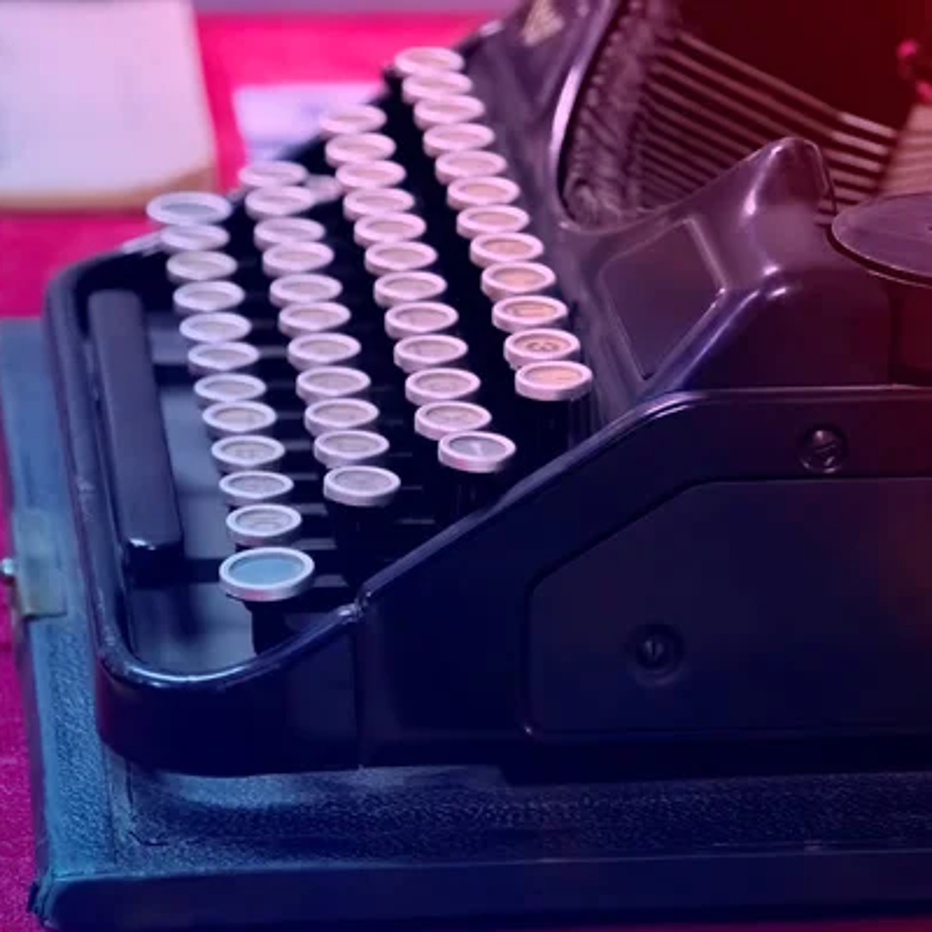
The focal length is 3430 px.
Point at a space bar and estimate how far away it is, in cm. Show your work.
Position in the image: (133, 436)
Opposite edges: (113, 292), (157, 576)
Apparent span = sqrt((157 - 113)**2 + (576 - 292)**2) = 287 px
Physical span ~ 6.3 cm
Distance from the camera = focal length * physical span / apparent span = 3430 * 6.3 / 287 = 75.3 cm
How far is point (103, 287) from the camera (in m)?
0.84
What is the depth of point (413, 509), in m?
0.72
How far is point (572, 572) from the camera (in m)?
0.65
